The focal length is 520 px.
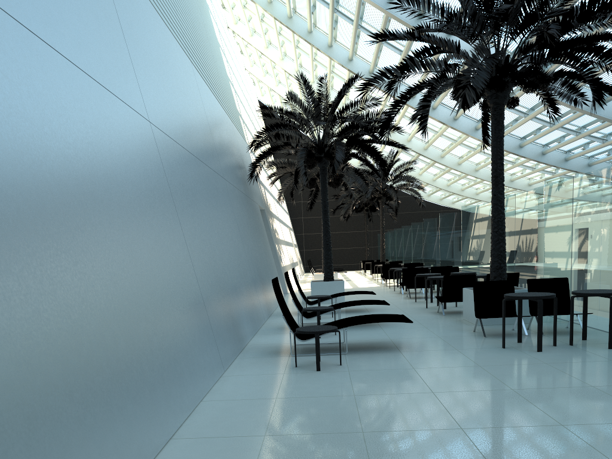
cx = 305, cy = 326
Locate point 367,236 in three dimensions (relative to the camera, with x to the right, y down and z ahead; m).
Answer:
(4.34, -6.38, 36.92)

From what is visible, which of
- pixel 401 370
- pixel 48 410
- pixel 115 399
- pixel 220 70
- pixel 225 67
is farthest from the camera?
pixel 225 67

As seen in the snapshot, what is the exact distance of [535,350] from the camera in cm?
733

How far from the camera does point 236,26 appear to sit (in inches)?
1035

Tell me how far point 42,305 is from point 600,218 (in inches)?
338

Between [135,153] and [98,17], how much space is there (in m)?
1.50

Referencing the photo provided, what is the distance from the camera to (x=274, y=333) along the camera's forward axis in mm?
10114

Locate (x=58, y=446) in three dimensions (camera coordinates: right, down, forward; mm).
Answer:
(-1335, 648, 2808)

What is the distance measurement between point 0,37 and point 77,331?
1960mm

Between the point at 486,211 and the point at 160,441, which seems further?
the point at 486,211

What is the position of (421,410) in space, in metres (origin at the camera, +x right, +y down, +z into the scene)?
(1.08, 0.78, 4.87)

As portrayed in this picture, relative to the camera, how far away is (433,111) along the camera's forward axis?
20.8 m

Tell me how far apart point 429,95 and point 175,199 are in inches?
194

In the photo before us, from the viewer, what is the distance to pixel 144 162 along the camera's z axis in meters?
5.78

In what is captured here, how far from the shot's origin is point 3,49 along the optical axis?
336 cm

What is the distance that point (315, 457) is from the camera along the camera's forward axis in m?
3.87

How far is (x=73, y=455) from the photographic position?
2.93m

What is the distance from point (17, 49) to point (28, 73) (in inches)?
5.8

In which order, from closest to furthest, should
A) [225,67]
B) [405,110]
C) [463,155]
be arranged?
[225,67] → [405,110] → [463,155]

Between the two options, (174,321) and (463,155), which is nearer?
(174,321)

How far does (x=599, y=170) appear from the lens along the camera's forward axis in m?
8.51

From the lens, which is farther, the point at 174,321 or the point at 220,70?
the point at 220,70

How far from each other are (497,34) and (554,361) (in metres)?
5.97
